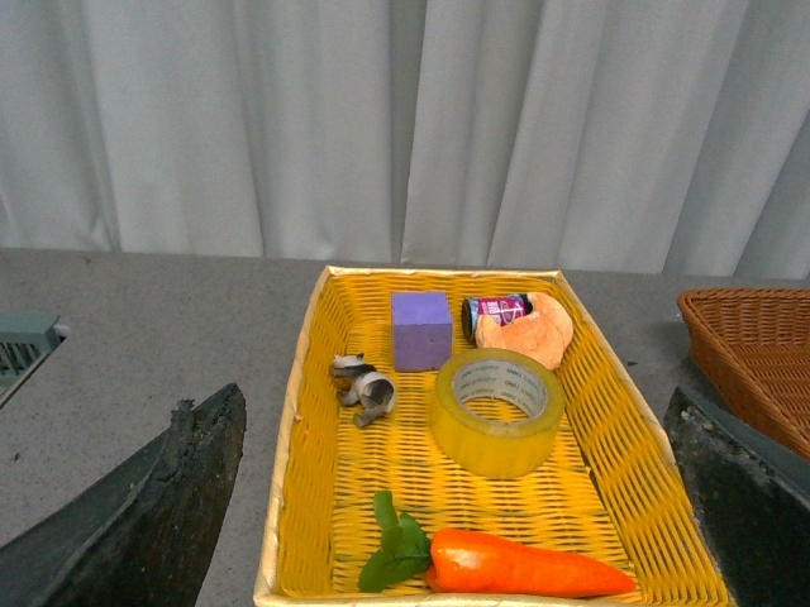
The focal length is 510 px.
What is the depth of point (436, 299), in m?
0.524
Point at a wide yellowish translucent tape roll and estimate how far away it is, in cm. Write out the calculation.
Pixel: (496, 449)
Endpoints: (434, 393), (556, 431)
Apparent span = sqrt((556 - 434)^2 + (431 - 393)^2) = 128 px
Physical span: about 10.3 cm
Distance from the camera = focal length * physical span / apparent span = 510 * 10.3 / 128 = 41.0 cm
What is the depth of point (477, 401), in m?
0.493
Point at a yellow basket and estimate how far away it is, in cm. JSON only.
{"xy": [605, 498], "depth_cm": 40.1}
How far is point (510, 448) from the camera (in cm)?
39.6
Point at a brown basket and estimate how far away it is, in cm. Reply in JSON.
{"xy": [749, 334], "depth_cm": 58.6}
